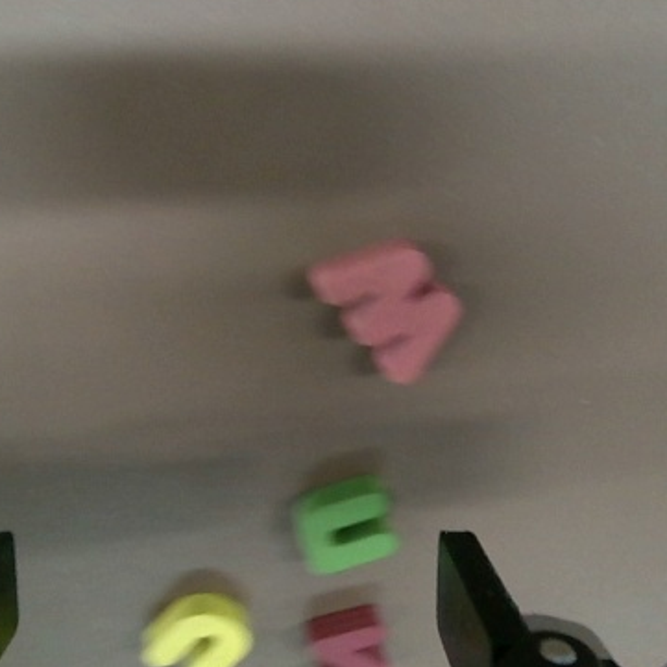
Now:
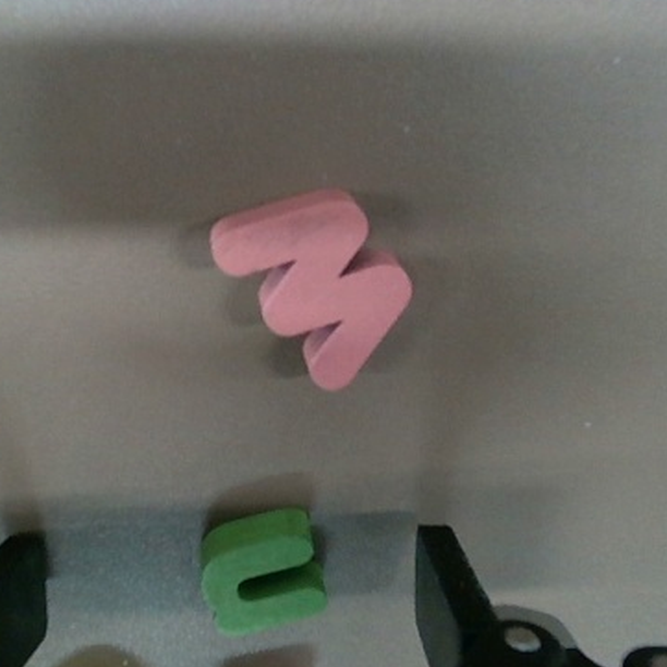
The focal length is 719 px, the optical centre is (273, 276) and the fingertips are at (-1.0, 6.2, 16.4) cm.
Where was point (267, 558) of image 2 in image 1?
[347, 514]
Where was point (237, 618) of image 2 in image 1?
[325, 558]
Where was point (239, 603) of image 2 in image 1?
[324, 546]
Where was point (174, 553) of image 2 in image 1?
[273, 505]
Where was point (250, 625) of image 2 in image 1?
[335, 564]
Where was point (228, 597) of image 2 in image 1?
[318, 542]
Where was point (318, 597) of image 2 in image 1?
[387, 541]
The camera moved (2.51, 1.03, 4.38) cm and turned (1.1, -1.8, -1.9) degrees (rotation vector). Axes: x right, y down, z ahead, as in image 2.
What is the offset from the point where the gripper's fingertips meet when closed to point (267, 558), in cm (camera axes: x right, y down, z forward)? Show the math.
Match in image 1: (347, 514)
Lens distortion: small
Without the rotation = (347, 514) rotated by (-1.1, 1.8, 1.9) degrees = (362, 533)
Shift in x = 362 - 267 = 95 px
Pixels from centre = 362 - 273 = 89 px
Depth = (focal length × move right - pixels from centre × move ahead) / shift = (719 × 2.51 - 89 × 4.38) / 95 = (1804.69 - 389.82) / 95 = 1414.87 / 95 = 14.9 cm
Right of the camera = (x - centre x) × depth / focal length = (267 - 273) × 14.9 / 719 = -0.1 cm
Down from the camera = (y - centre y) × depth / focal length = (558 - 276) × 14.9 / 719 = 5.8 cm
Offset = (right, down, depth) - fingertips = (-0.1, 5.8, 14.9) - (-1.0, 6.2, 16.4) = (0.9, -0.4, -1.5) cm
Between the fingers? yes
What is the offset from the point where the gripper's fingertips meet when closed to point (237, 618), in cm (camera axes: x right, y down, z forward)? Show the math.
Match in image 1: (325, 558)
Lens distortion: small
Without the rotation = (325, 558) rotated by (-1.1, 1.8, 1.9) degrees = (339, 577)
Shift in x = 339 - 237 = 102 px
Pixels from centre = 339 - 273 = 66 px
Depth = (focal length × move right - pixels from centre × move ahead) / shift = (719 × 2.51 - 66 × 4.38) / 102 = (1804.69 - 289.08) / 102 = 1515.61 / 102 = 14.9 cm
Right of the camera = (x - centre x) × depth / focal length = (237 - 273) × 14.9 / 719 = -0.7 cm
Down from the camera = (y - centre y) × depth / focal length = (618 - 276) × 14.9 / 719 = 7.1 cm
Offset = (right, down, depth) - fingertips = (-0.7, 7.1, 14.9) - (-1.0, 6.2, 16.4) = (0.3, 0.9, -1.5) cm
Between the fingers? yes
